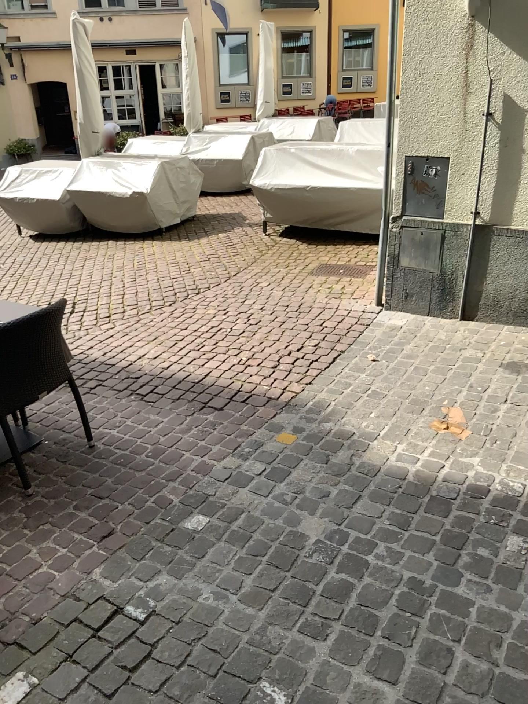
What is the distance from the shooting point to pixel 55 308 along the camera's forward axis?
269cm

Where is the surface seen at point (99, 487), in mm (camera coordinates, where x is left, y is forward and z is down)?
(745, 2670, 648)

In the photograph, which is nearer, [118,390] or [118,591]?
[118,591]

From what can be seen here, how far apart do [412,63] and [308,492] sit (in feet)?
9.04

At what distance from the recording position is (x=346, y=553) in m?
2.18

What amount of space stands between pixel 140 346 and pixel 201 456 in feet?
5.06

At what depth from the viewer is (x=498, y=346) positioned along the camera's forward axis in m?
3.72

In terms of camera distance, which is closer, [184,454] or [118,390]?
[184,454]

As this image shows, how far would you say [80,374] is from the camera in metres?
3.82

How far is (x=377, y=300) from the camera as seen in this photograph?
4.45 m

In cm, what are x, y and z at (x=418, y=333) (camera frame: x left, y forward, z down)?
(-107, 406, -8)

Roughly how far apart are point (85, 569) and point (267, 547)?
2.22ft

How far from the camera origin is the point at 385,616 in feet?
6.21

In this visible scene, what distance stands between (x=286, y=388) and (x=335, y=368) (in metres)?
0.38

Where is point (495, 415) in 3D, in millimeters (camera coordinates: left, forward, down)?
(-1182, 2990, 361)

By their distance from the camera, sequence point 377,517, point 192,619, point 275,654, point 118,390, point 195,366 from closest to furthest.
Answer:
point 275,654, point 192,619, point 377,517, point 118,390, point 195,366

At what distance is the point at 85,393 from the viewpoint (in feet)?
11.7

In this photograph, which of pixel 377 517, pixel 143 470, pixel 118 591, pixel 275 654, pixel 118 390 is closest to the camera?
pixel 275 654

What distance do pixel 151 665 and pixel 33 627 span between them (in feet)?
1.50

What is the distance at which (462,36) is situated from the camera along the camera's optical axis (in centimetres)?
349

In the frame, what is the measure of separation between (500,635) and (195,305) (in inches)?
141

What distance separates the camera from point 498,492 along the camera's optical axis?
244cm
